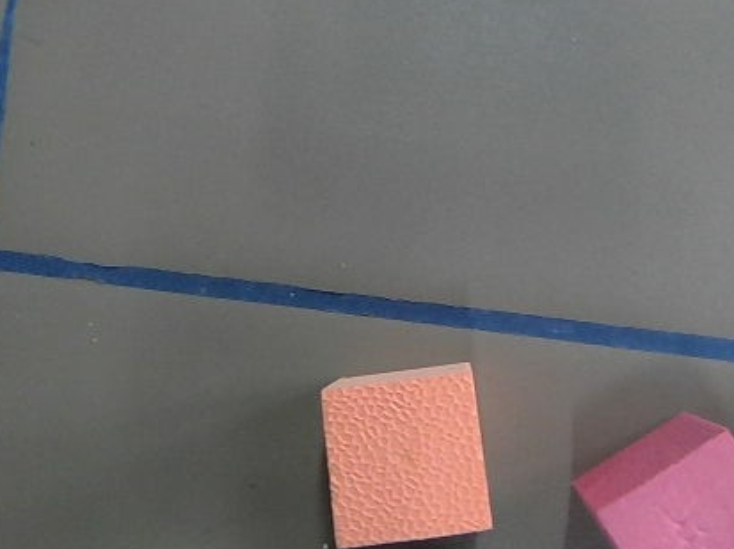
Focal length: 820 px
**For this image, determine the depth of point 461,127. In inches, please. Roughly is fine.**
15 in

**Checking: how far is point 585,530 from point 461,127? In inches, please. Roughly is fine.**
8 in

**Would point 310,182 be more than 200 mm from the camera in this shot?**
Yes

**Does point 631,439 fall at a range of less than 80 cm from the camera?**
Yes

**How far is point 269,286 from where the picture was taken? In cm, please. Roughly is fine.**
39 cm

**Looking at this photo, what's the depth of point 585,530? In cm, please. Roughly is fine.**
37 cm

